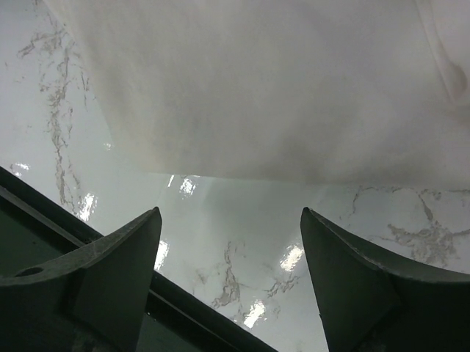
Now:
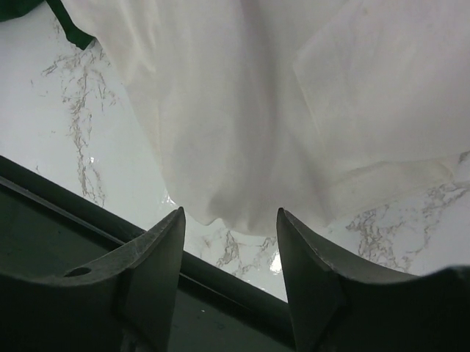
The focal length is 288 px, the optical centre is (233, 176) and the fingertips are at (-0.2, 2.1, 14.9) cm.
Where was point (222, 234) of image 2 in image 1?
[221, 270]
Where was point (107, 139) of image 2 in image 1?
[90, 140]
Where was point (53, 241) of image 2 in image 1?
[23, 249]
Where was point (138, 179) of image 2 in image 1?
[124, 191]
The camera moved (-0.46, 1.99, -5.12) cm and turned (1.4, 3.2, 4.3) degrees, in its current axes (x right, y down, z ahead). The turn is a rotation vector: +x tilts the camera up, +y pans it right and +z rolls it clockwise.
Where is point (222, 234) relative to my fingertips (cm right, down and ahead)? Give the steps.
Same point in image 1: (221, 270)
Lens distortion: small
Corrected for the turn = (221, 270) rotated by (-1.4, -3.2, -4.3) degrees = (212, 279)
Parallax in y = 279 − 234 = 45 px
Pixels from centre = 279 − 176 = 103 px
Depth = (focal length × move down − pixels from centre × move ahead) / parallax = (288 × 1.99 − 103 × (-5.12)) / 45 = (573.12 − (-527.36)) / 45 = 1100.48 / 45 = 24.5 cm
Right of the camera = (x − centre x) × depth / focal length = (222 − 233) × 24.5 / 288 = -0.9 cm
Down from the camera = (y − centre y) × depth / focal length = (234 − 176) × 24.5 / 288 = 4.9 cm
From the fingertips = (right, down, depth) − fingertips = (-0.9, 4.9, 24.5) − (-0.2, 2.1, 14.9) = (-0.7, 2.8, 9.6) cm
Between the fingers? no
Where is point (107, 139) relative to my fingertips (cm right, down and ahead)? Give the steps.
Same point in image 1: (90, 140)
Lens distortion: small
Corrected for the turn = (90, 140) rotated by (-1.4, -3.2, -4.3) degrees = (68, 158)
Parallax in x = 68 − 107 = -39 px
Pixels from centre = 68 − 233 = -165 px
Depth = (focal length × move right − pixels from centre × move ahead) / parallax = (288 × (-0.46) − (-165) × (-5.12)) / (-39) = (-132.48 − 844.8) / (-39) = -977.28 / (-39) = 25.1 cm
Right of the camera = (x − centre x) × depth / focal length = (107 − 233) × 25.1 / 288 = -11.0 cm
Down from the camera = (y − centre y) × depth / focal length = (139 − 176) × 25.1 / 288 = -3.2 cm
From the fingertips = (right, down, depth) − fingertips = (-11.0, -3.2, 25.1) − (-0.2, 2.1, 14.9) = (-10.8, -5.3, 10.2) cm
Between the fingers? no
